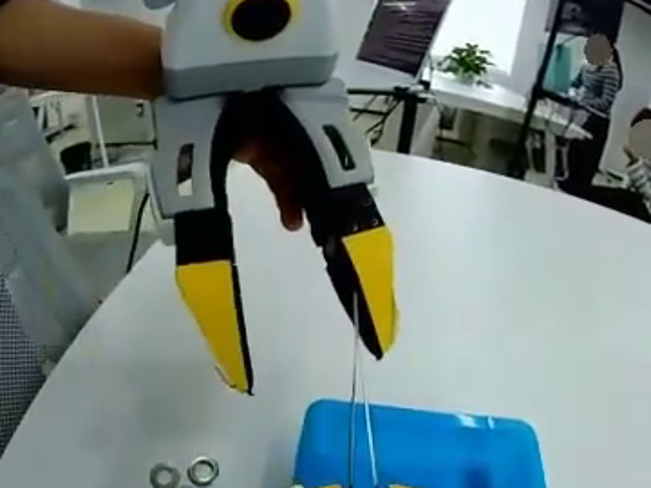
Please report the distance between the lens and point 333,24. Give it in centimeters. around 14.2cm
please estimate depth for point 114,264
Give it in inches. around 33.1in
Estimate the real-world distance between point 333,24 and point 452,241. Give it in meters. around 0.339m
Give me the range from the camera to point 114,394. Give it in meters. around 0.225m
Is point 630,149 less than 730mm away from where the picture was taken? no
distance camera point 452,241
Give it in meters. around 0.435m
